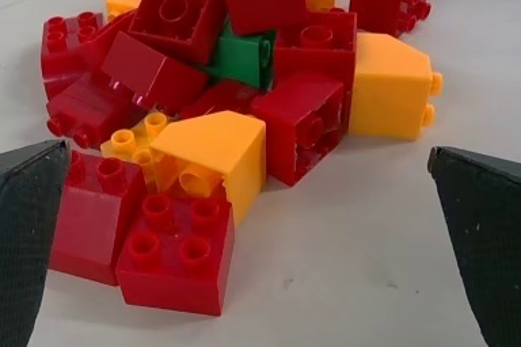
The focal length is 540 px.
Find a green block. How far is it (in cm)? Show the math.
Pixel: (242, 58)
Edges: (217, 47), (271, 61)
Span in the image = √((271 − 217)² + (61 − 47)²) = 56 px
Physical span ≈ 2.2 cm
Depth = focal length × physical span / span in the image = 540 × 2.2 / 56 = 21.2 cm
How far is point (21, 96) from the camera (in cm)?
23.9
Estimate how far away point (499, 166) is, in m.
0.085
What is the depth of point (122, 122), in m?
0.210
